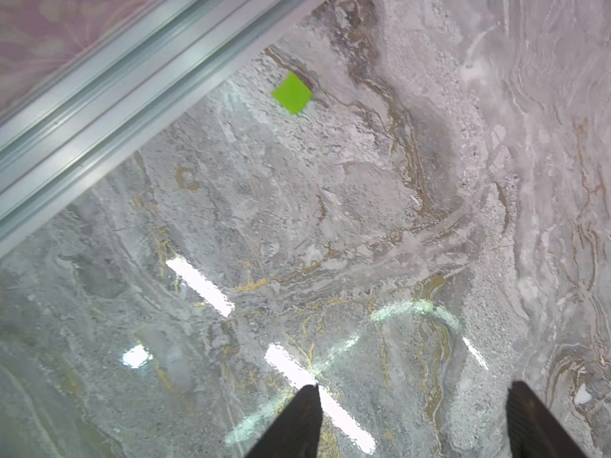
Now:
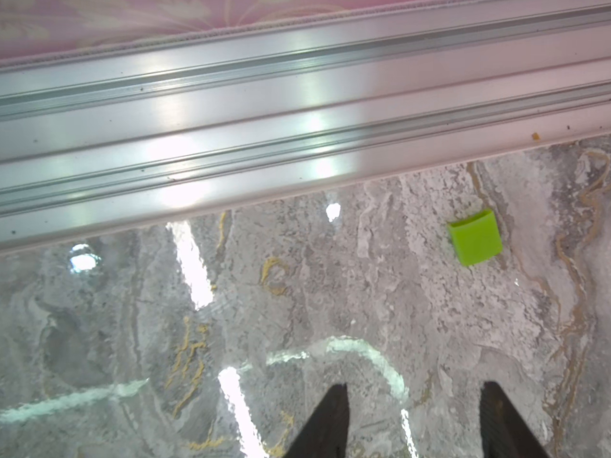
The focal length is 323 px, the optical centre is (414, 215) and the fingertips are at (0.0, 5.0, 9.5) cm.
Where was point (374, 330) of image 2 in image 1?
[267, 184]
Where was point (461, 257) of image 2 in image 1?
[289, 109]
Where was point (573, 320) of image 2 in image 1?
[392, 119]
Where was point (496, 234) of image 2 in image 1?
[305, 87]
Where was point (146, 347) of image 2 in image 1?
[137, 256]
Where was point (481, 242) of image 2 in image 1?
[294, 97]
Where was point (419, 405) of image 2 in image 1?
[322, 220]
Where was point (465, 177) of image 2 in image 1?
[268, 59]
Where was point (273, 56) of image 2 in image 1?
[126, 54]
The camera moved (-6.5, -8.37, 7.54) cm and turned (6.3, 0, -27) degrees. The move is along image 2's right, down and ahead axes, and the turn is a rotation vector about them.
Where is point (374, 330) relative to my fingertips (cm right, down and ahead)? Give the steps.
In image 1: (267, 184)
Lens distortion: small
With the camera's turn undone = (267, 184) rotated by (-6.3, 0, 27) degrees = (291, 156)
Shift in y = 156 - 330 = -174 px
Pixels from centre = 156 - 215 = -59 px
Depth = (focal length × move down - pixels from centre × move ahead) / shift = (323 × (-8.37) - (-59) × 7.54) / (-174) = (-2703.51 - (-444.86)) / (-174) = -2258.65 / (-174) = 13.0 cm
Right of the camera ≈ -1.6 cm
Down from the camera ≈ 4.3 cm
Offset = (right, down, depth) - fingertips = (-1.6, 4.3, 13.0) - (0.0, 5.0, 9.5) = (-1.6, -0.7, 3.5) cm
Would the fingertips close on that exact spot? no
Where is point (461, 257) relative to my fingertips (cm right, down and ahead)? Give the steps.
In image 1: (289, 109)
Lens distortion: small
With the camera's turn undone = (289, 109) rotated by (-6.3, 0, 27) degrees = (345, 103)
Shift in y = 103 - 257 = -154 px
Pixels from centre = 103 - 215 = -112 px
Depth = (focal length × move down - pixels from centre × move ahead) / shift = (323 × (-8.37) - (-112) × 7.54) / (-154) = (-2703.51 - (-844.48)) / (-154) = -1859.03 / (-154) = 12.1 cm
Right of the camera = (x - centre x) × depth / focal length = (461 - 414) × 12.1 / 323 = 1.8 cm
Down from the camera = (y - centre y) × depth / focal length = (257 - 215) × 12.1 / 323 = 1.6 cm
Offset = (right, down, depth) - fingertips = (1.8, 1.6, 12.1) - (0.0, 5.0, 9.5) = (1.8, -3.4, 2.6) cm
Would the fingertips close on that exact spot? no
